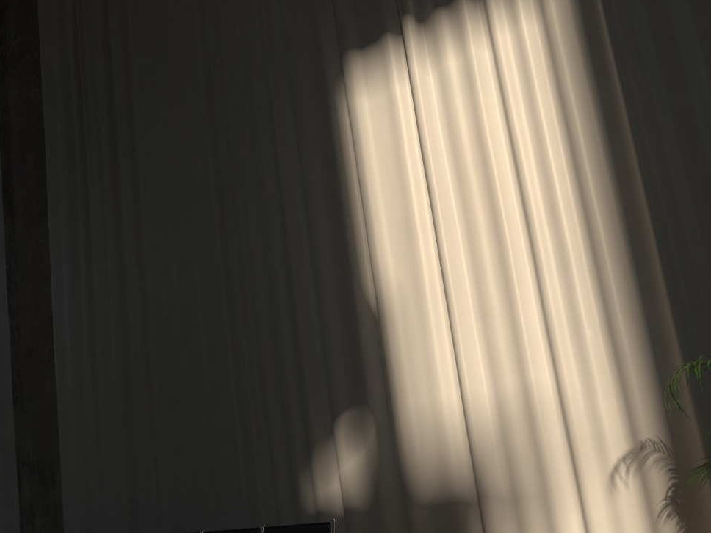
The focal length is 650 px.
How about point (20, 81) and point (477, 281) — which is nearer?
point (477, 281)

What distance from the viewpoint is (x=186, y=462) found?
227 inches

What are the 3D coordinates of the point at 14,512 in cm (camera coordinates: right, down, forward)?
(-393, 281, 713)

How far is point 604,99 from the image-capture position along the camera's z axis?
436 cm

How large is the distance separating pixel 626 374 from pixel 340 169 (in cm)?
272

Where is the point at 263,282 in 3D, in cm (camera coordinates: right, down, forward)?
(-80, 14, 566)

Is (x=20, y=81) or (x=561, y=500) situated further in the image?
(x=20, y=81)

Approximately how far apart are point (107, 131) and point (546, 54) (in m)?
4.65

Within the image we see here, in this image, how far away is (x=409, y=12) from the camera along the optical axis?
5.22 meters

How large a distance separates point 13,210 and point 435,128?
5.93m

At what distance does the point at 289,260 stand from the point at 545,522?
9.38ft

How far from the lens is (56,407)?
7220 mm

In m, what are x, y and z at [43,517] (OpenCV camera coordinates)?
(-3.55, 2.84, 7.04)

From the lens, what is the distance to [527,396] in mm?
4192

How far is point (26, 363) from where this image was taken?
766 cm

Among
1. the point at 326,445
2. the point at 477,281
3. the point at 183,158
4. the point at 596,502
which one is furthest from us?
the point at 183,158

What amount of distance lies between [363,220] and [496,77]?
1430 mm

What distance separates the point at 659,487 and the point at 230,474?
11.4 feet

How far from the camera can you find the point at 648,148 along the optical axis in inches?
163

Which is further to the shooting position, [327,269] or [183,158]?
[183,158]

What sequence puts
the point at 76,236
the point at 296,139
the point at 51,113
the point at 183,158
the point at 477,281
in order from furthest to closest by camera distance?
1. the point at 51,113
2. the point at 76,236
3. the point at 183,158
4. the point at 296,139
5. the point at 477,281

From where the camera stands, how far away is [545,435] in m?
4.07

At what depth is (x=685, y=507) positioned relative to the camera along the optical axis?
3637mm
